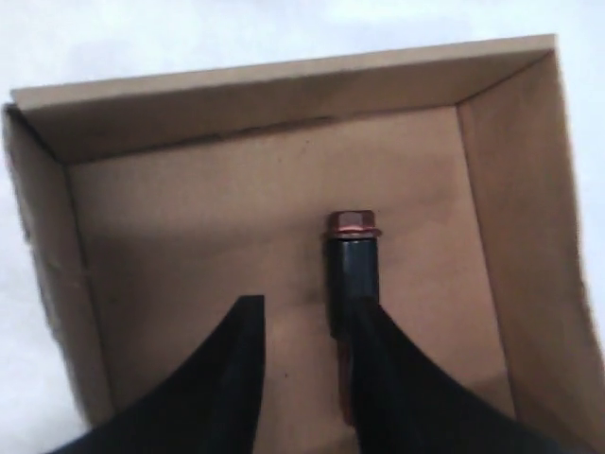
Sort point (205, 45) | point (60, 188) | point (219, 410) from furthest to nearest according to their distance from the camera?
1. point (205, 45)
2. point (60, 188)
3. point (219, 410)

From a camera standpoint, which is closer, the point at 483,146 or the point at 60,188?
the point at 60,188

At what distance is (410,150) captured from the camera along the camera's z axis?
0.618 ft

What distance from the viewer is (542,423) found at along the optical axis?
18.0 centimetres

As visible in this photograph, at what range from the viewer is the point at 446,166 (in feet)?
0.633

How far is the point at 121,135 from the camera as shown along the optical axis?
137 millimetres

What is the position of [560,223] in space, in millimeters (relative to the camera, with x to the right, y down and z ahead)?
(84, 6, 155)

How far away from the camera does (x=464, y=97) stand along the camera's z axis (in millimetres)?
185

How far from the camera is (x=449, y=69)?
0.476 ft

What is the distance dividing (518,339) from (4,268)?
18.1 cm

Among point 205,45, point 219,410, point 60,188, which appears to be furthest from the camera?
point 205,45

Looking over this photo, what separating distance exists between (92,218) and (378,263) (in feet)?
0.334

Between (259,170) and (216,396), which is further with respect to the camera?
(259,170)

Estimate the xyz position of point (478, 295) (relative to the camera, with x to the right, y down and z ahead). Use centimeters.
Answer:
(7.2, 3.6, 19.2)

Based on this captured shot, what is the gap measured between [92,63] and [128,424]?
0.124 metres

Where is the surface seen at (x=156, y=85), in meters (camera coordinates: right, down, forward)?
(-0.035, -0.029, 0.111)

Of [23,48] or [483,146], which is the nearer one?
[23,48]

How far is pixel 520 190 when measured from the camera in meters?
0.169

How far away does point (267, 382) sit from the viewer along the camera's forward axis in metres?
0.159

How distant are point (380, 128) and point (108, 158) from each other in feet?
0.331

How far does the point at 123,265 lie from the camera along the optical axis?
14.9 centimetres

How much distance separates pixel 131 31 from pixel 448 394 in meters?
0.145

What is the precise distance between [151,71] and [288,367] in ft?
0.365
